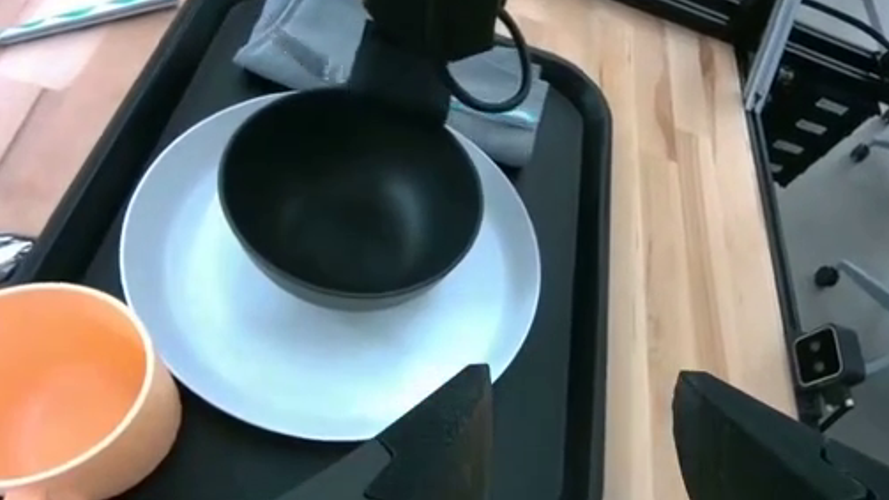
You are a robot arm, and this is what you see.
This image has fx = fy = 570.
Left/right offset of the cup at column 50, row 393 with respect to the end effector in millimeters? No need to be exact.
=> left by 263
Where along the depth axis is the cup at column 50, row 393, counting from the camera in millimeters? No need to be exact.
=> 297
